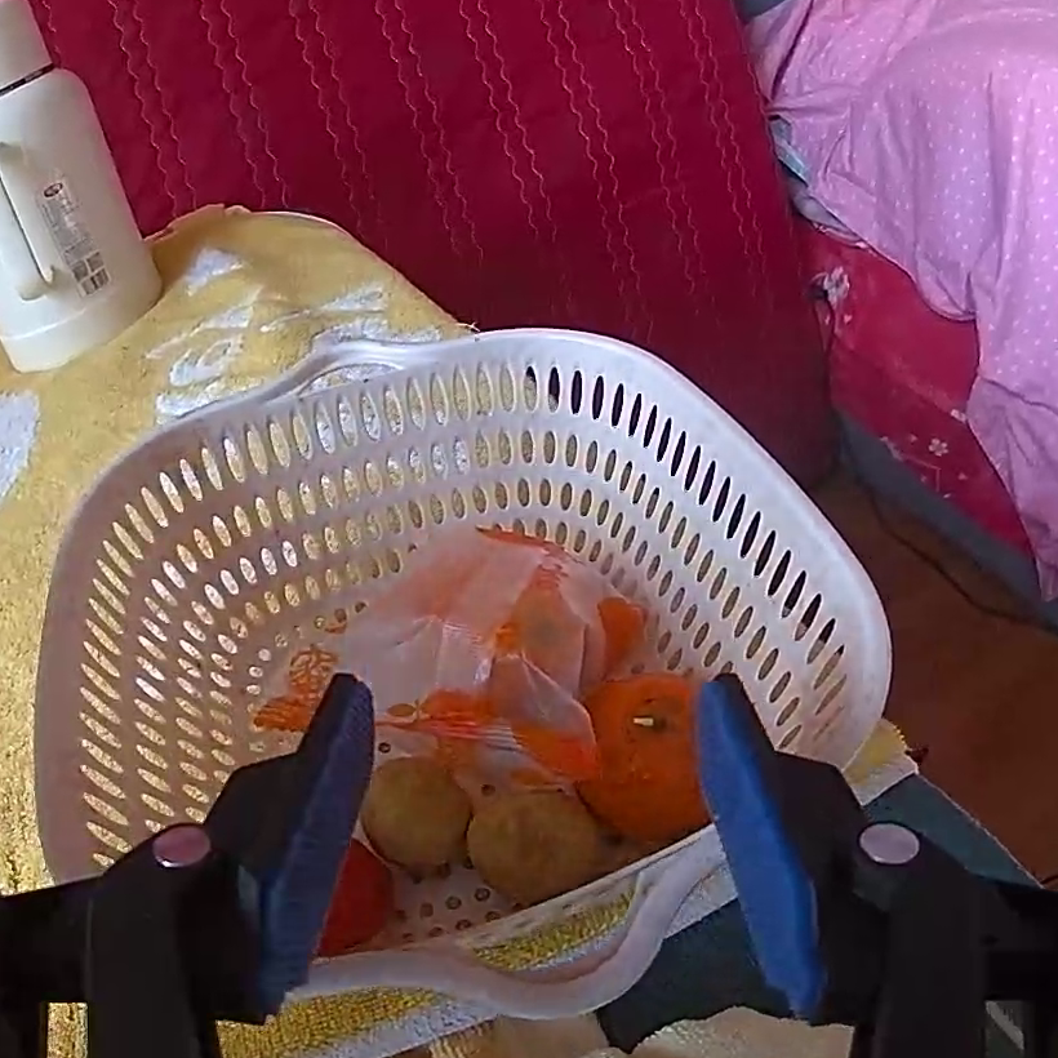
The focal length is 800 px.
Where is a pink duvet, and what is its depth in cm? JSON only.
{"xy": [991, 89], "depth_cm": 73.6}
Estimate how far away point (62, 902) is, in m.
0.070
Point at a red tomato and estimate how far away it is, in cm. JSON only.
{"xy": [360, 905], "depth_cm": 15.0}
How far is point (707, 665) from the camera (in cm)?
19.3
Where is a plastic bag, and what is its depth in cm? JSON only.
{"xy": [489, 638], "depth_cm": 17.1}
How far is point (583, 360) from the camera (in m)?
0.224
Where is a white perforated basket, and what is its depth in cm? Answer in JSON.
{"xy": [261, 520], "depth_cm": 22.4}
